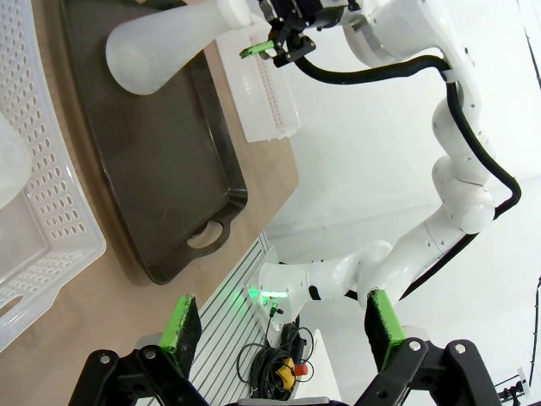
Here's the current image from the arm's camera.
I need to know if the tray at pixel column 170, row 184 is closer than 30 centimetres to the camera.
no
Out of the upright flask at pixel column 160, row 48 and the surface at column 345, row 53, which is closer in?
the upright flask at pixel column 160, row 48
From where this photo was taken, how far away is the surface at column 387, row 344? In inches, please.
3.9 inches
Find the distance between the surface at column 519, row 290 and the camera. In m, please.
1.147 metres
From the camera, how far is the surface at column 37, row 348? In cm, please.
19.5 centimetres
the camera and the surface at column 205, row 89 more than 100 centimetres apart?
no
